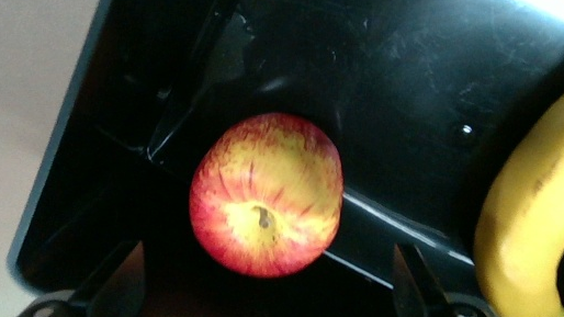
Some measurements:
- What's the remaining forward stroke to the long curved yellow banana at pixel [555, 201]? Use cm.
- Around 3.2 centimetres.
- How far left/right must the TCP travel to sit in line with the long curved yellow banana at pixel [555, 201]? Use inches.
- Right: 5.1 inches.
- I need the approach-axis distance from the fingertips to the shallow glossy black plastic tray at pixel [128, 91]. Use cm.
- Around 2.2 centimetres.
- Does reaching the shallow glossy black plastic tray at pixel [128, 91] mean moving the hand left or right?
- Left.
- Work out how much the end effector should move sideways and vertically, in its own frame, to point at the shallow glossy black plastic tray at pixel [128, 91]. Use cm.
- Left: 6.1 centimetres, up: 6.7 centimetres.
